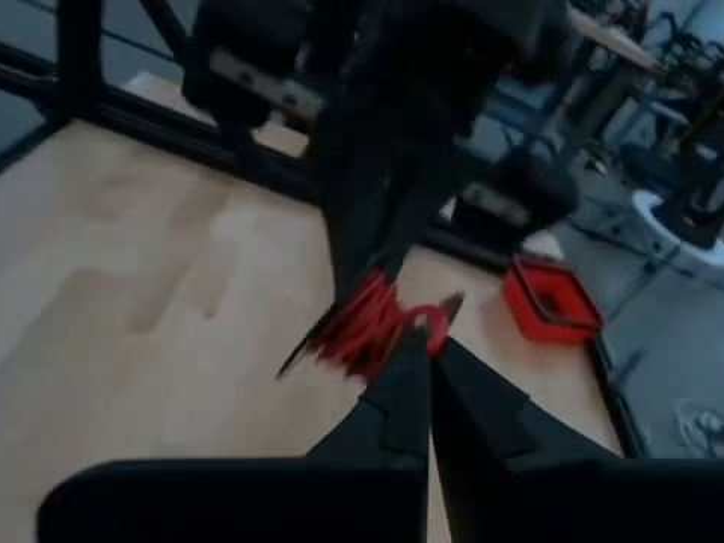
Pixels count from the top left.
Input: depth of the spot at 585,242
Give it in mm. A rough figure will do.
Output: 2969mm
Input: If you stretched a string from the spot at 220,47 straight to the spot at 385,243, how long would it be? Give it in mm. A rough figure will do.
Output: 103mm
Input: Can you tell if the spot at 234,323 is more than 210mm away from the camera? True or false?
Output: true
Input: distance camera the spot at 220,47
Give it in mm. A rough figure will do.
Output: 199mm
